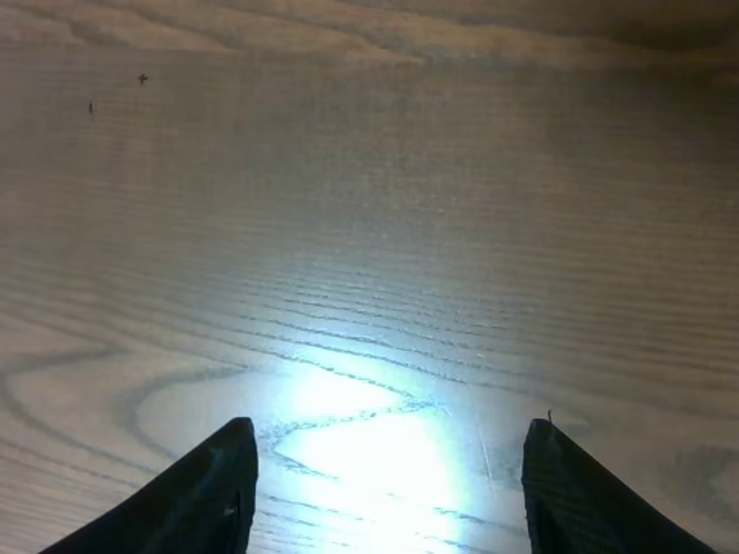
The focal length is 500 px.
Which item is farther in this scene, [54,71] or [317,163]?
[54,71]

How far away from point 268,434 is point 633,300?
217mm

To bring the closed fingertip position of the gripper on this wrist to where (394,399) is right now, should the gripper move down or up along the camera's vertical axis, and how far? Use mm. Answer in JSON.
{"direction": "down", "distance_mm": 34}

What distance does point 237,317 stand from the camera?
0.296 meters

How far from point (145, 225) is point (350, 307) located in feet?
0.437

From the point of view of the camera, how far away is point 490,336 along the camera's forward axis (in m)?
0.265

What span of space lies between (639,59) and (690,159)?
0.054m

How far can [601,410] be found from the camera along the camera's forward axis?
257 millimetres

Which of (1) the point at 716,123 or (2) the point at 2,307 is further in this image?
(2) the point at 2,307

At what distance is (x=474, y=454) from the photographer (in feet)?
0.901

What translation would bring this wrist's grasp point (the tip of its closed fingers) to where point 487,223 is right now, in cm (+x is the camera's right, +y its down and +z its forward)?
(5.8, -6.2, 16.4)

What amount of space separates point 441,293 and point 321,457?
0.121 m

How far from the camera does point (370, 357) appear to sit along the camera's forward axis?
281 mm

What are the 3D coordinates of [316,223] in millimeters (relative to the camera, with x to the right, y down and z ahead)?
(-29, -29, 279)

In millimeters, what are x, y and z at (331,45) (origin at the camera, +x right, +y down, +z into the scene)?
(-20, -123, 265)

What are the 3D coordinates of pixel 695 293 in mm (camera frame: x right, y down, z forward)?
(162, 8, 240)

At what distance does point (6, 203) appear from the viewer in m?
0.321

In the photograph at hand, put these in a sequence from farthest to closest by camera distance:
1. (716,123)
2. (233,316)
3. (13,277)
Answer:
(13,277), (233,316), (716,123)

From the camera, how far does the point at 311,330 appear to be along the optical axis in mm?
287

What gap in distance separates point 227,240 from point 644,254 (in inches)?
8.86

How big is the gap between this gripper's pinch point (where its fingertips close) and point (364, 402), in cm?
19.4

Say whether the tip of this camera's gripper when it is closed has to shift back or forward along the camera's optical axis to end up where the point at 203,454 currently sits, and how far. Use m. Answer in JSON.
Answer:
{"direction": "back", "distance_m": 0.019}

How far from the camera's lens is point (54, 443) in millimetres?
336

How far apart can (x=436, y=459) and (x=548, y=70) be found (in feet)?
0.706

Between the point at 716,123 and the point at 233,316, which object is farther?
the point at 233,316

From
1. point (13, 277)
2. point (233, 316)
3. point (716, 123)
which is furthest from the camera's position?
point (13, 277)

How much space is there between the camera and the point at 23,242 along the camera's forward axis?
1.056 feet
